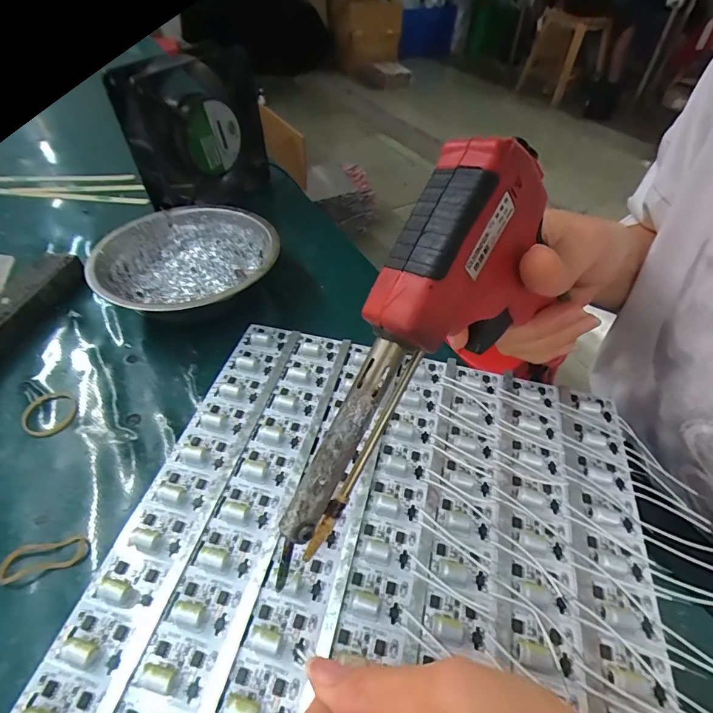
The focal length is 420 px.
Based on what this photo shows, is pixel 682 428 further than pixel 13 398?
No

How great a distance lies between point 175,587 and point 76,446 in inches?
4.25

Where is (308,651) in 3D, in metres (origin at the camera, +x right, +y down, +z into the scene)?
(-0.020, 0.121, 0.171)

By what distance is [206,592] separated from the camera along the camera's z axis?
186mm

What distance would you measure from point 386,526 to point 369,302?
0.114 meters

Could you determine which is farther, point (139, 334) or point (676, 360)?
point (139, 334)

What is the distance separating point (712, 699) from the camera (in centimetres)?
16.2

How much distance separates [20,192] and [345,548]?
0.551 m

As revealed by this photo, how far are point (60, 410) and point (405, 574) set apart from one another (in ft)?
0.730

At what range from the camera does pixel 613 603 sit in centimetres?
18.4

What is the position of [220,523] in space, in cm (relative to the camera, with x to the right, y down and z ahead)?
(-6.7, 8.2, 20.6)

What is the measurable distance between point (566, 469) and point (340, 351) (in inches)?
5.94

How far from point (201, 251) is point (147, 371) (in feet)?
0.339

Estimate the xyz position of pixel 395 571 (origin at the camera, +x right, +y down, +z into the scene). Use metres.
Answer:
(0.018, 0.098, 0.192)

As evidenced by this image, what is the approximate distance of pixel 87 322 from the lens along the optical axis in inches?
12.12

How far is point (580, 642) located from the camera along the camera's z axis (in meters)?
0.174

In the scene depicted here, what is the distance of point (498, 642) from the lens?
0.568 feet

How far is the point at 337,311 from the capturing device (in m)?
0.355

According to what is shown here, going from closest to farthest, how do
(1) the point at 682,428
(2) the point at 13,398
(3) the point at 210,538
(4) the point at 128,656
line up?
(4) the point at 128,656 < (3) the point at 210,538 < (1) the point at 682,428 < (2) the point at 13,398

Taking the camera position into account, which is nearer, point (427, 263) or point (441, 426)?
point (427, 263)

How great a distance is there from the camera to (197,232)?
1.147 feet

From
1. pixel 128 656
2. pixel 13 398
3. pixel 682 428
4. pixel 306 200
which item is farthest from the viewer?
pixel 306 200

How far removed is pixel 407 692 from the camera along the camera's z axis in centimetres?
12.6
